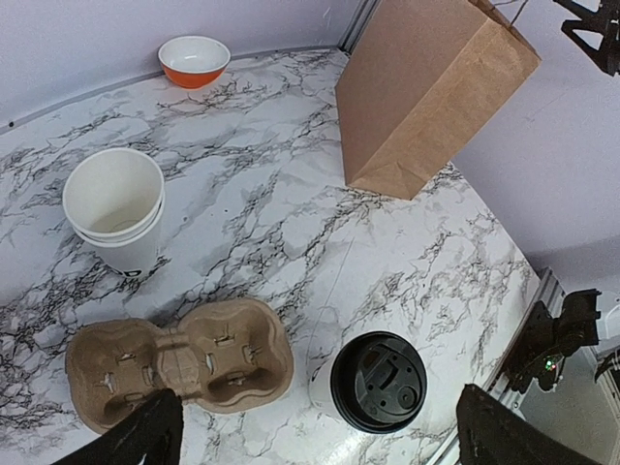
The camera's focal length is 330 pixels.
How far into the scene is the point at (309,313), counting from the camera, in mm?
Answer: Depth: 374 mm.
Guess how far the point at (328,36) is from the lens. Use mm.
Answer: The depth is 686 mm.
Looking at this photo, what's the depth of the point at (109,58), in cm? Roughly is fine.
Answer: Close to 40 cm.
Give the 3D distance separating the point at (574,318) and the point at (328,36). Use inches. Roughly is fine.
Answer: Best guess: 30 in.
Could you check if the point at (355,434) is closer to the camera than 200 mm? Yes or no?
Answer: No.
